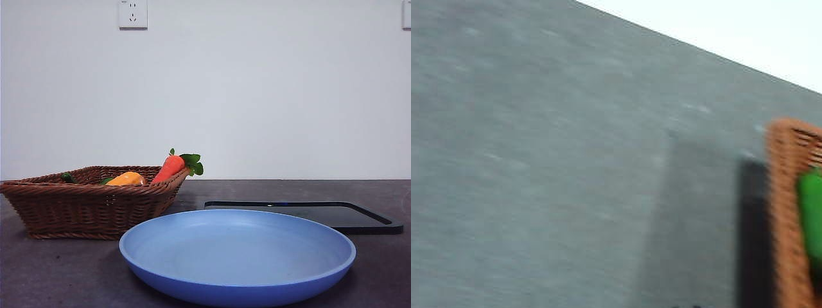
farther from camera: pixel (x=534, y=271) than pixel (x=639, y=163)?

no

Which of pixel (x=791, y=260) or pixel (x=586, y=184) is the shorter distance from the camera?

pixel (x=791, y=260)

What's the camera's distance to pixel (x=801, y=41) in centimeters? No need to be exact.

69

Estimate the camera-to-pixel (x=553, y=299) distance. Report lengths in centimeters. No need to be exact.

27

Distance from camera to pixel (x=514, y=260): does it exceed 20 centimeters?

yes

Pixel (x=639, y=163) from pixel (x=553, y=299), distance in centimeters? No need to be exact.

16

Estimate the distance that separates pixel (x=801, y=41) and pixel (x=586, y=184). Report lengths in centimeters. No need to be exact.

45

